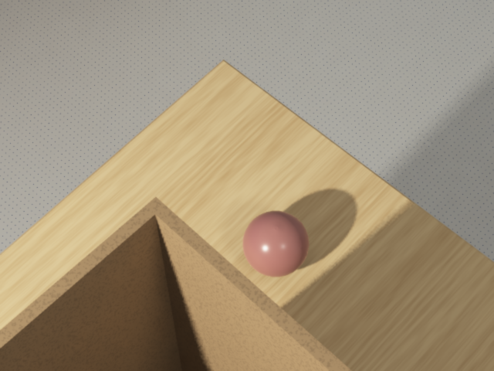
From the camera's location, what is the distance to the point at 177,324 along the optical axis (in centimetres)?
51.8

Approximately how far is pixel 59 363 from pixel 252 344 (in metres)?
0.081

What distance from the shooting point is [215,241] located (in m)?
0.666

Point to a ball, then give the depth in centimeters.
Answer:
[275,243], 62.3 centimeters

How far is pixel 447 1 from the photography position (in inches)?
71.18

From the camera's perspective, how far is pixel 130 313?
47.3 centimetres

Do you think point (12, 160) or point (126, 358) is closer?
point (126, 358)

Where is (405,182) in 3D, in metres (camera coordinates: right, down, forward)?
(0.241, -0.004, 1.633)

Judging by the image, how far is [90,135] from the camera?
1680 millimetres

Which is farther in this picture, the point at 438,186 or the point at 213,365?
the point at 438,186

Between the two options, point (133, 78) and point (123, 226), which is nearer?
point (123, 226)

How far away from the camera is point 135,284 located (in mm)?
456

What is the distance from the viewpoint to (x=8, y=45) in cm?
176.9

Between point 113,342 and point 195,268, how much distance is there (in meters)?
0.070

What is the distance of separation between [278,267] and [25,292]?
15.5 cm

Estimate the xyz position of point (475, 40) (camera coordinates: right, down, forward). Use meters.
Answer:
(0.376, -0.238, 1.767)

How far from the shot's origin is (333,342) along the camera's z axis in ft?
2.074

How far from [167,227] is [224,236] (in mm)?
244
